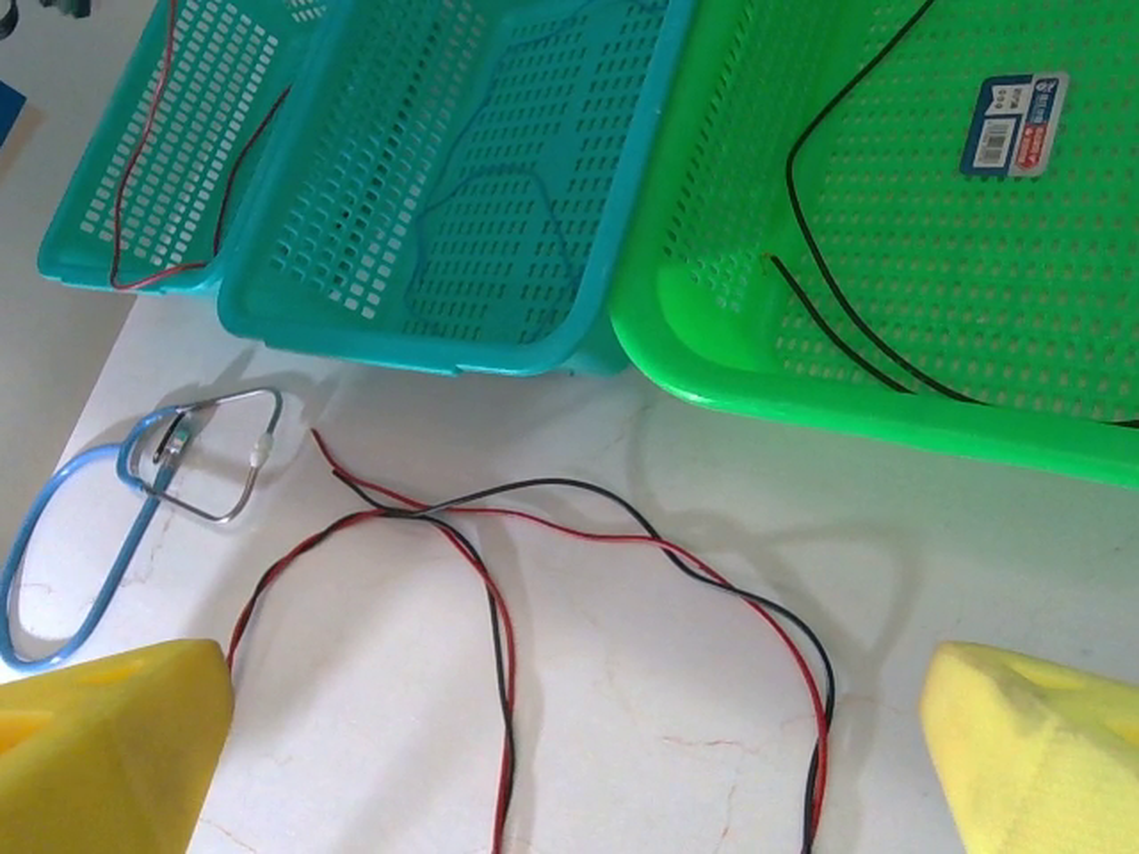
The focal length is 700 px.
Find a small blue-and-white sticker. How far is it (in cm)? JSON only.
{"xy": [1018, 111], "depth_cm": 32.3}
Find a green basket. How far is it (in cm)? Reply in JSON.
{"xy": [999, 283], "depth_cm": 30.6}
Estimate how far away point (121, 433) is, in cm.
60.7
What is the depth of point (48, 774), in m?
0.064
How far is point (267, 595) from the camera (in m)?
0.463
